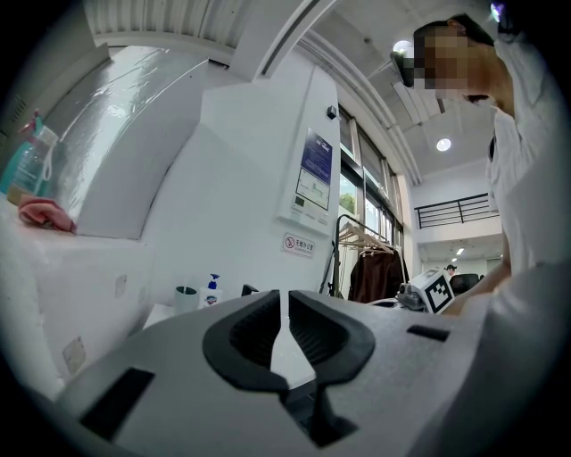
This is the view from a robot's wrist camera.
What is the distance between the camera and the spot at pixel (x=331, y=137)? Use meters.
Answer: 1.187 m
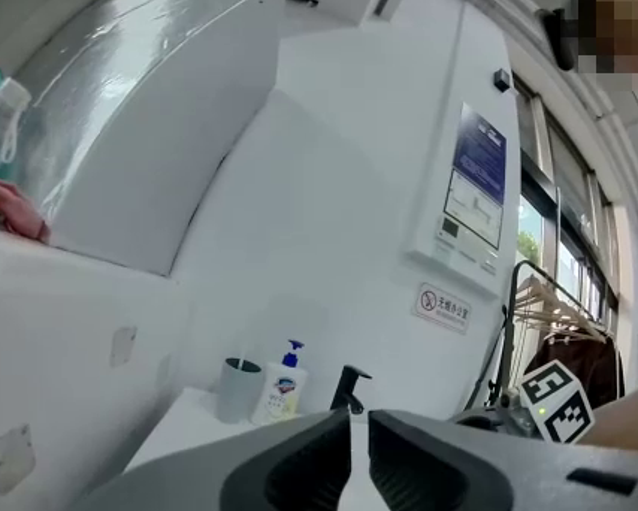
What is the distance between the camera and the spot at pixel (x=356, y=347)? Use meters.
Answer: 0.591 m
